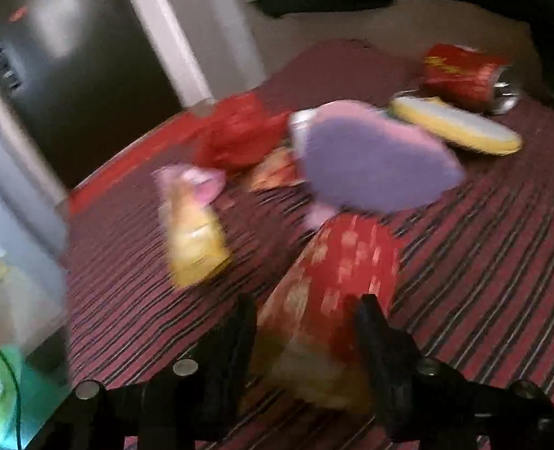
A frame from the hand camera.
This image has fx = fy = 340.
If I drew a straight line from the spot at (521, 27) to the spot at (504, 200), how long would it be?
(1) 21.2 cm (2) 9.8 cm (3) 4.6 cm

(1) 21.2 cm

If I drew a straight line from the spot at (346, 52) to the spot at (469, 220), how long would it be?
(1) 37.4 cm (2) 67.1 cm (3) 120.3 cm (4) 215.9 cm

(1) 37.4 cm

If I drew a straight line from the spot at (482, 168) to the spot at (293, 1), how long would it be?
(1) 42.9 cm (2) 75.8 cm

(1) 42.9 cm

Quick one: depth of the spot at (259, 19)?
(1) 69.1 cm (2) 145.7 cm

(1) 69.1 cm

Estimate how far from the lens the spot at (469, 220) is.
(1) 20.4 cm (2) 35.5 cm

(1) 20.4 cm

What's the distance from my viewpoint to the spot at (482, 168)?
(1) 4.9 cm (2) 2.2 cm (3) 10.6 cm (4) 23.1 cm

(4) 23.1 cm

